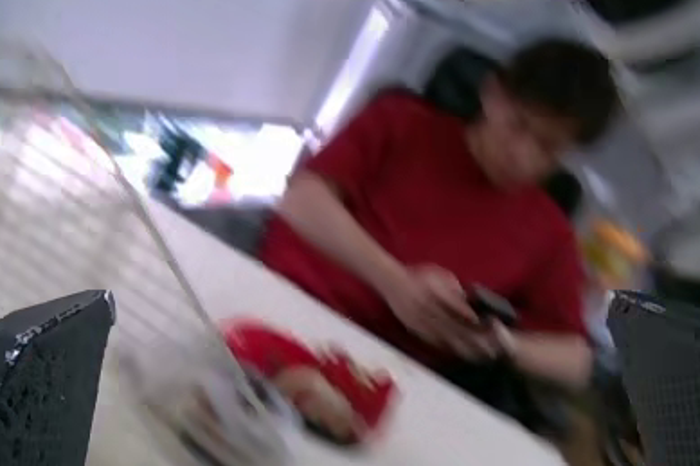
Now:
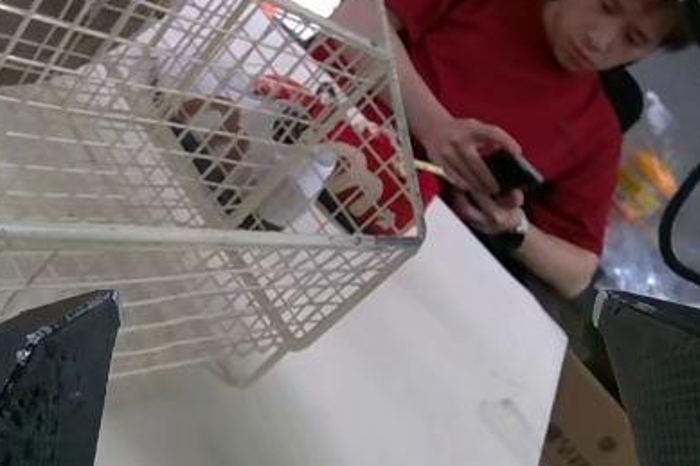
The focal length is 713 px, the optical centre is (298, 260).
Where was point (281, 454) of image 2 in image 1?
out of view
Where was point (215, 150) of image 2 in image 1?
[190, 445]
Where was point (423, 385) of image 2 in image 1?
out of view
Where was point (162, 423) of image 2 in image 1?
out of view
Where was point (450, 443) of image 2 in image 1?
out of view
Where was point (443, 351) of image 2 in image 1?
out of view
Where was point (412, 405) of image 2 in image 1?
out of view
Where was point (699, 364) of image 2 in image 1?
on the gripper
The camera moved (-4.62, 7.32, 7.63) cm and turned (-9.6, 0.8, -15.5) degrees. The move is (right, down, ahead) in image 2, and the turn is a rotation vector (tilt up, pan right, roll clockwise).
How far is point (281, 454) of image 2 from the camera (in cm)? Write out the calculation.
Match in image 1: out of view, so can't triangulate
Depth ≈ 29.8 cm
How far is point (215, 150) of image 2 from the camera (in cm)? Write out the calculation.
Match in image 1: (190, 445)
Lens distortion: small
With the camera's turn undone = (190, 445) rotated by (9.6, -0.8, 15.5) degrees = (154, 288)
Shift in y = 288 - 150 = 138 px
Pixels from centre = 288 - 260 = 28 px
Depth = (focal length * move down - pixels from centre * move ahead) / shift = (713 * 7.32 - 28 * 7.63) / 138 = (5219.16 - 213.64) / 138 = 5005.52 / 138 = 36.3 cm
